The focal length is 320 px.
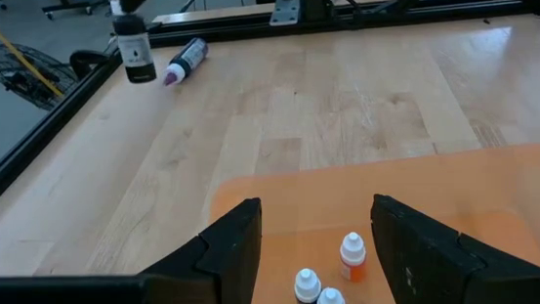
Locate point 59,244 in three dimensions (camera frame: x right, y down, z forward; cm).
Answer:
(-20.3, 8.9, 31.3)

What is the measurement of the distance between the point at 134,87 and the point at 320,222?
400 millimetres

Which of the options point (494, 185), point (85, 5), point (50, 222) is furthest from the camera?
point (85, 5)

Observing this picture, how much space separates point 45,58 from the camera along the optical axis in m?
1.718

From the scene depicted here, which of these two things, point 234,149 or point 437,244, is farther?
point 234,149

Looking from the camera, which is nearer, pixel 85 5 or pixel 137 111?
pixel 137 111

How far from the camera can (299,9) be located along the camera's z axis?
583mm

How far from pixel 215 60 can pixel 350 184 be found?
0.393 metres

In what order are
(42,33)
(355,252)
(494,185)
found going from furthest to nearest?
1. (42,33)
2. (494,185)
3. (355,252)

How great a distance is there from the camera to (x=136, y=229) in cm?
31.0

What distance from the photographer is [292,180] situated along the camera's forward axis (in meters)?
0.237

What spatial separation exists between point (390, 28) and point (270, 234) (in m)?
0.434

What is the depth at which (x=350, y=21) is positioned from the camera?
548 millimetres

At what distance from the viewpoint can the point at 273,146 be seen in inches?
14.39

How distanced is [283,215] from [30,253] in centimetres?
24.6

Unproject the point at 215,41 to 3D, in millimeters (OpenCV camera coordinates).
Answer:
(-103, -210, 604)

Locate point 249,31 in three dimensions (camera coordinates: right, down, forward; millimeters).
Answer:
(-37, -222, 584)

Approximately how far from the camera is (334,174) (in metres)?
0.234

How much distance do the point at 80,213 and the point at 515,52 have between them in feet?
1.922

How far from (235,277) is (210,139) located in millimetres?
330

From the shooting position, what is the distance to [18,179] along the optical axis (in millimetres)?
398

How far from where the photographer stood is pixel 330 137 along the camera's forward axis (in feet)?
1.183

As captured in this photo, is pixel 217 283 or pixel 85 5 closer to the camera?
pixel 217 283
